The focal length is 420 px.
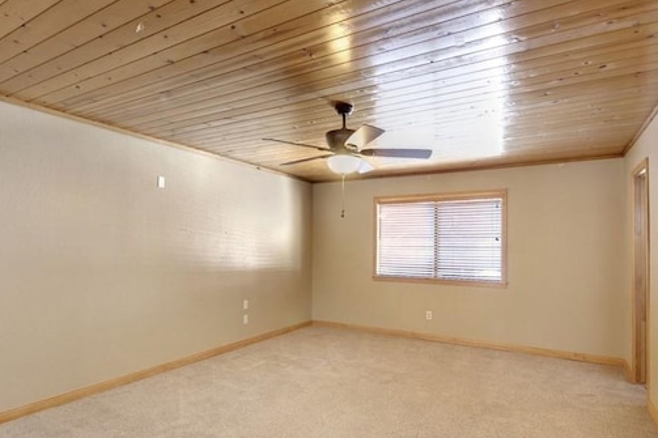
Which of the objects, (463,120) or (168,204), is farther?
(168,204)

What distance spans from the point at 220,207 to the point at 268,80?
8.15 ft

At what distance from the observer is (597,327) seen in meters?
4.69

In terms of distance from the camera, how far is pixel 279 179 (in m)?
5.99

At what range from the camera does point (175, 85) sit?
2855 millimetres

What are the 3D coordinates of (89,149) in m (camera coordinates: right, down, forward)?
(-2.10, -0.60, 3.63)

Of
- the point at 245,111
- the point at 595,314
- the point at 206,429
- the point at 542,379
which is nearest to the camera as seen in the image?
the point at 206,429

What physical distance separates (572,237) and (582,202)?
417mm

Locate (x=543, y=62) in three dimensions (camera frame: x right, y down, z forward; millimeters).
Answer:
(1212, -884, 2438)

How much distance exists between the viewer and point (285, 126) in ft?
12.2

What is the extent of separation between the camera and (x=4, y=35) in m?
2.20

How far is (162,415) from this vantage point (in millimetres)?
3077

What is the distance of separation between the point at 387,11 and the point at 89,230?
3.05 meters

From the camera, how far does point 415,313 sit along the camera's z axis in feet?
18.9

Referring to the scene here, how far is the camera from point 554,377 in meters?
4.09

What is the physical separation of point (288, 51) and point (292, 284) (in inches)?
170

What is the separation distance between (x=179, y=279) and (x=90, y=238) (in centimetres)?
105

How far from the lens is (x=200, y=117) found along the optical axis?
138 inches

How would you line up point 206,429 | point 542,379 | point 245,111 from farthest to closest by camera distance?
1. point 542,379
2. point 245,111
3. point 206,429

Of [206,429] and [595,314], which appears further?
[595,314]

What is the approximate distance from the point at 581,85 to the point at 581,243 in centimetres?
267

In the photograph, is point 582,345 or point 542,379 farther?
point 582,345

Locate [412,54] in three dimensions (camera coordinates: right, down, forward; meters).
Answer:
(0.46, -0.90, 2.35)
